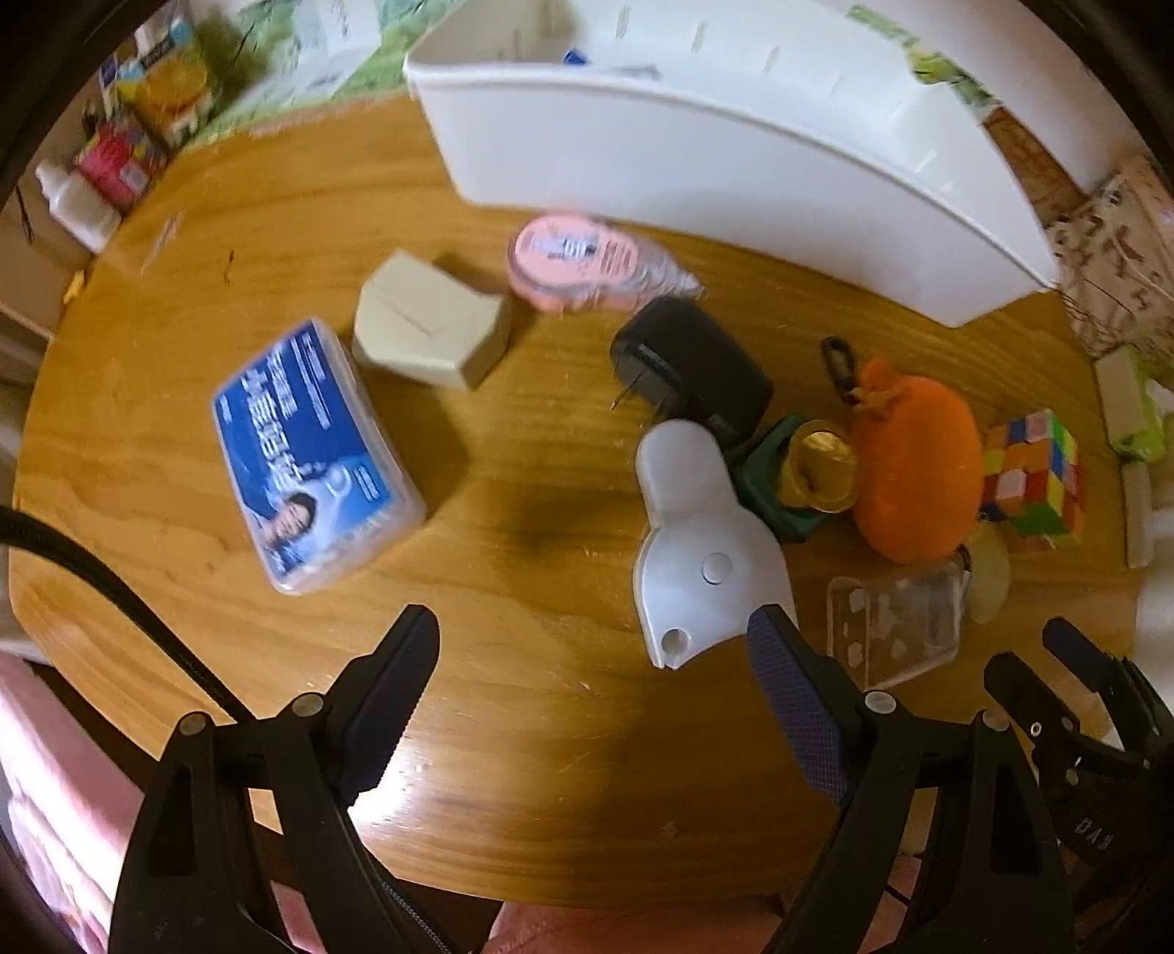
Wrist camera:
**Question:** In this photo, would you say the beige box located at (430,331) is down or up from the white bin located at (734,155)?
**Answer:** down

**Question:** Which direction, right or left, would a robot push the blue box located at (312,456) to get it to the black plug adapter?
**Answer:** right

**Question:** Would a person carrying the beige box located at (430,331) over to the black plug adapter have to move it toward the right or the left side of the photo?
**Answer:** right

**Question:** in the picture, is the pink round case located at (573,257) down or up relative to the blue box located at (312,456)?
**Answer:** up

**Question:** The blue box located at (312,456) stays put; if you carried the pink round case located at (573,257) there, would you move it right or left across the image?
**Answer:** left

**Question:** Looking at the picture, would you say the blue box located at (312,456) is left or right of the white bin located at (734,155)?
**Answer:** left

**Question:** On screen, must the white bin located at (734,155) move down or up to reach the black plug adapter?
**Answer:** down

